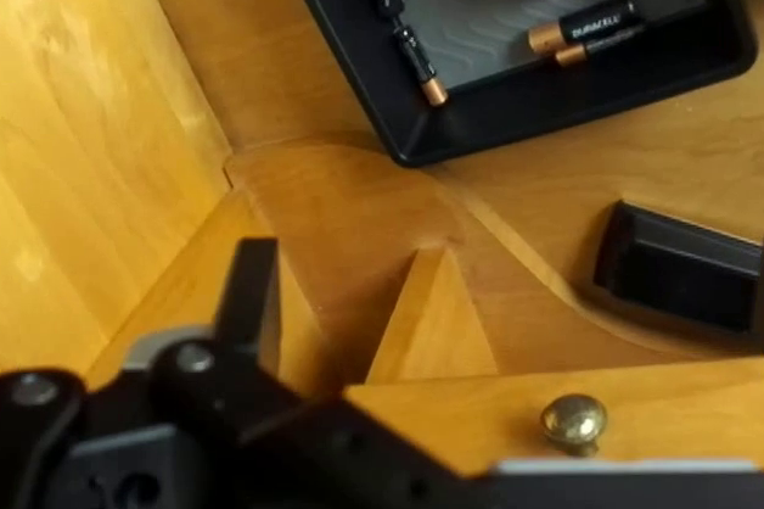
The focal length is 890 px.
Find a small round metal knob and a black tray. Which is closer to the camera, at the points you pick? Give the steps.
Small round metal knob: pixel (576, 414), depth: about 28.9 cm
Black tray: pixel (695, 52), depth: about 37.8 cm
Depths: 28.9 < 37.8
Closer: small round metal knob
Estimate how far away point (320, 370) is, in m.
0.524
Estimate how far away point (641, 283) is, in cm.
45.0
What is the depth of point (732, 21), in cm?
35.6
